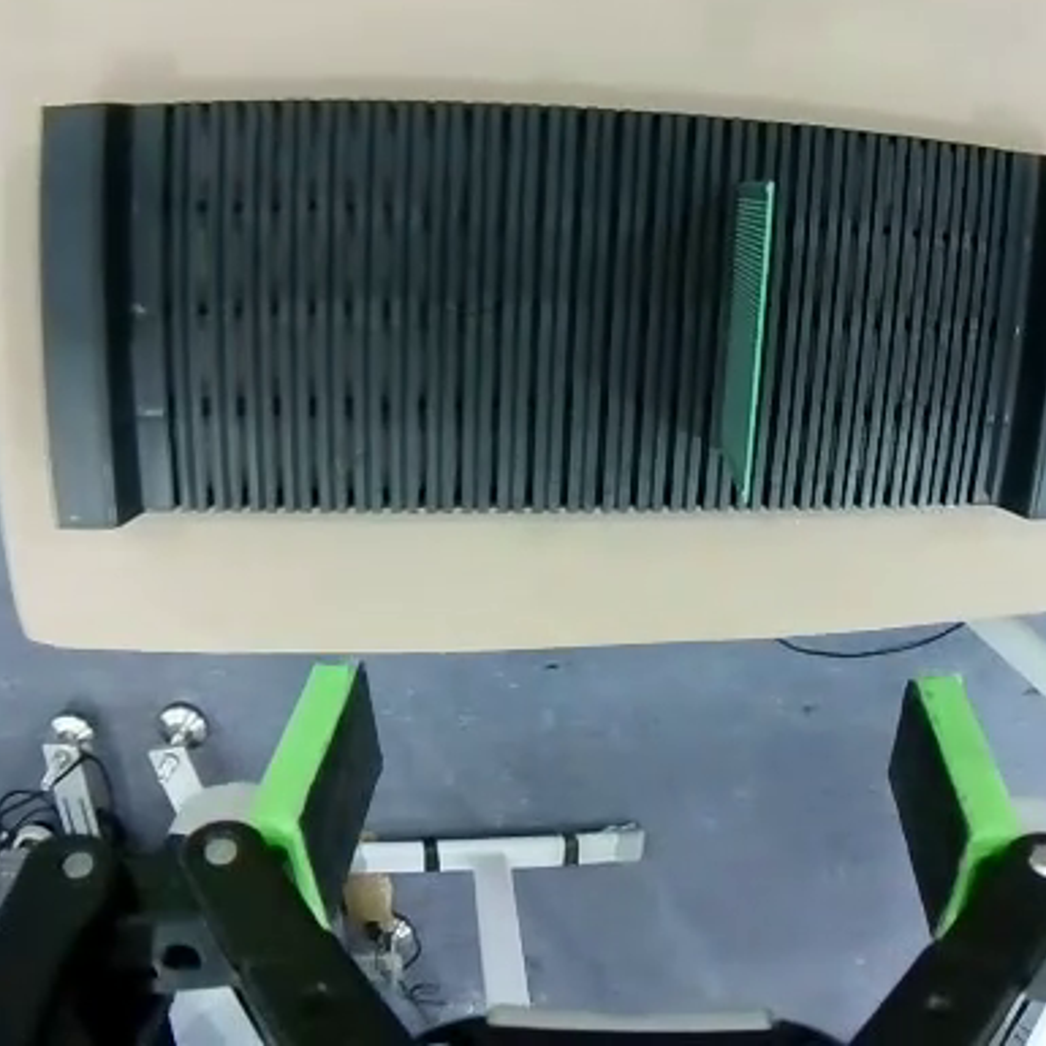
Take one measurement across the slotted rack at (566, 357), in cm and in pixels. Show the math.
Real span ≈ 17.7 cm
Edges: (576, 108), (580, 510)
Apparent span = √((580 - 576)² + (510 - 108)²) = 402 px
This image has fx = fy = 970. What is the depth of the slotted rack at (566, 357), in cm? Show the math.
Distance from the camera = focal length × real span / apparent span = 970 × 17.7 / 402 = 42.7 cm
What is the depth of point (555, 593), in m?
0.466
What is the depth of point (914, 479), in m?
0.465
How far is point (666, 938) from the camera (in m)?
1.659
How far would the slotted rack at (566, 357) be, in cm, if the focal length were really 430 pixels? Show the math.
Distance from the camera = focal length × real span / apparent span = 430 × 17.7 / 402 = 18.9 cm
